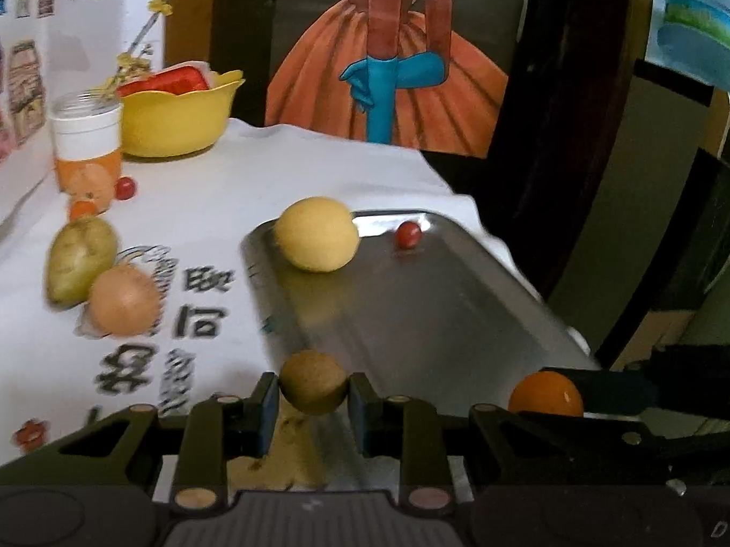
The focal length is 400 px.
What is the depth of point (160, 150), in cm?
45.8
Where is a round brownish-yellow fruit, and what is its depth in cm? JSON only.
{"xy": [313, 381], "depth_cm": 15.7}
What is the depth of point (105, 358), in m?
0.219
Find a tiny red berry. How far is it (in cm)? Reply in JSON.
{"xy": [407, 235], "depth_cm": 34.6}
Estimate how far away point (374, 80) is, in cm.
81.8
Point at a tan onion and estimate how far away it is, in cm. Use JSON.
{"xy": [124, 300], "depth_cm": 22.1}
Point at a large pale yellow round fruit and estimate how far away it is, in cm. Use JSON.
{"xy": [317, 233], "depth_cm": 28.6}
